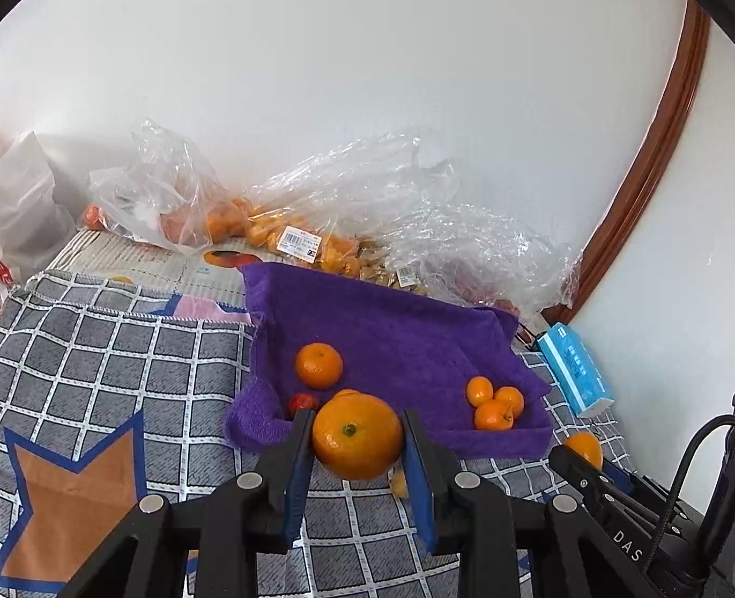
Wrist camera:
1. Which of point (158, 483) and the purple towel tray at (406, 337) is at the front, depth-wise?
Point (158, 483).
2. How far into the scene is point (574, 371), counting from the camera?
43.7 centimetres.
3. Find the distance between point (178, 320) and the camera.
27.9 centimetres.
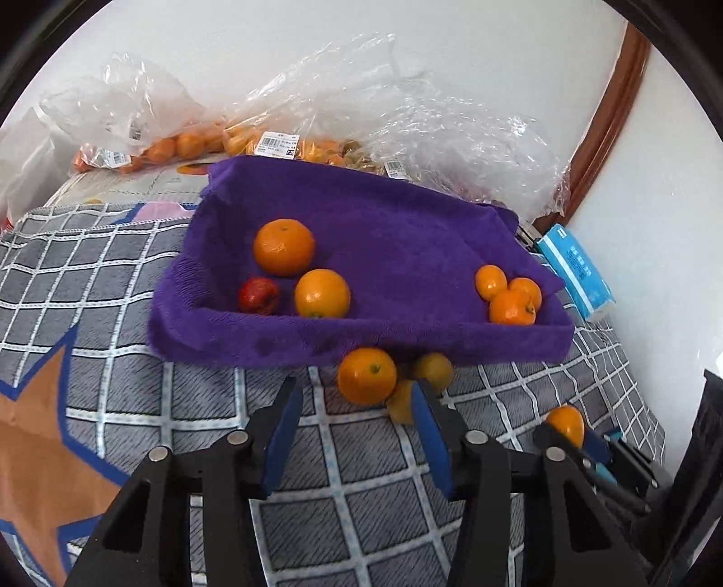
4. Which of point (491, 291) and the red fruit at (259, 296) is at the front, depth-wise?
The red fruit at (259, 296).
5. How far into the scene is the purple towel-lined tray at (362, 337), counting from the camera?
14.0 centimetres.
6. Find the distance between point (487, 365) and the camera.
19.9 centimetres.
